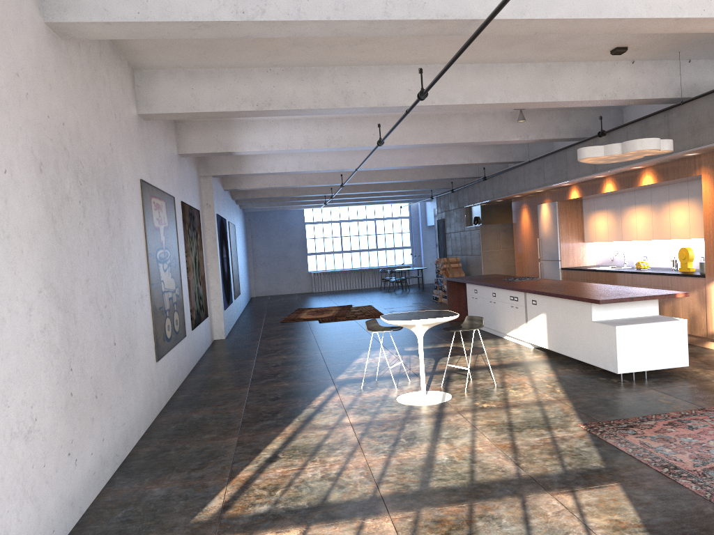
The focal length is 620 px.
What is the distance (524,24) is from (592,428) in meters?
3.51

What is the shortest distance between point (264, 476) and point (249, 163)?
9296mm

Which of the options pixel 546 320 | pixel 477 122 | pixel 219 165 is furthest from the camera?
pixel 219 165

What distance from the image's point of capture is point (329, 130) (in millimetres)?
10422

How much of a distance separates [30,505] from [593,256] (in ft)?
38.4

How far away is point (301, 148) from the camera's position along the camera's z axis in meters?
10.4

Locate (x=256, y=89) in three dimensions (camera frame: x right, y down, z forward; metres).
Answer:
(-1.52, -2.29, 7.37)

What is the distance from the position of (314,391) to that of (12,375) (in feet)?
14.8

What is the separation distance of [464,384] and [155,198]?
178 inches

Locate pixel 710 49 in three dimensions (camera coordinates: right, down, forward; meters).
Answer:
(4.18, -2.96, 7.89)

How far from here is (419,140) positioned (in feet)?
35.1

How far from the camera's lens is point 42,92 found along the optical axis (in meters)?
4.18

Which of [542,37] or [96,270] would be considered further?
[542,37]

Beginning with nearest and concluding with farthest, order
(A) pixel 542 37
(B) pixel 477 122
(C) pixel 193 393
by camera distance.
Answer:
(A) pixel 542 37, (C) pixel 193 393, (B) pixel 477 122

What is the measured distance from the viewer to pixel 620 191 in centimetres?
1093

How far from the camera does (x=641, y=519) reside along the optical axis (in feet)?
12.2

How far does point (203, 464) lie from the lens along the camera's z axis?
5.23m

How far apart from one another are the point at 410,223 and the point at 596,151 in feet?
64.7

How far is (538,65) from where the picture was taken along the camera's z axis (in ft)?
26.1

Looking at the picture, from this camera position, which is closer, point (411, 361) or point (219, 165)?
point (411, 361)

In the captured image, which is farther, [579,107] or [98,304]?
[579,107]

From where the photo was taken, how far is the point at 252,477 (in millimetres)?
4853

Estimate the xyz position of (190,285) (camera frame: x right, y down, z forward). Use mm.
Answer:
(-3202, 71, 10229)
